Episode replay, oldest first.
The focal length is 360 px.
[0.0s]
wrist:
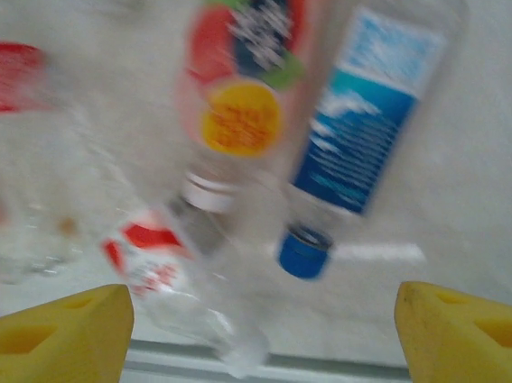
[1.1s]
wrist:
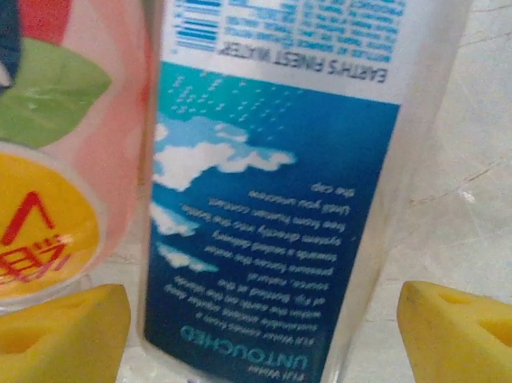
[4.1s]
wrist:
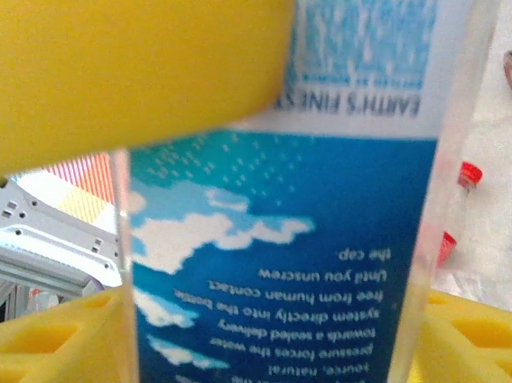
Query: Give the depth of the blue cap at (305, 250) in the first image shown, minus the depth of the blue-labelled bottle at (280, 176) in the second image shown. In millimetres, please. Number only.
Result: 145
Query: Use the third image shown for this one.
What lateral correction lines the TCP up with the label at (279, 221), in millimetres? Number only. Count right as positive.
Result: 2
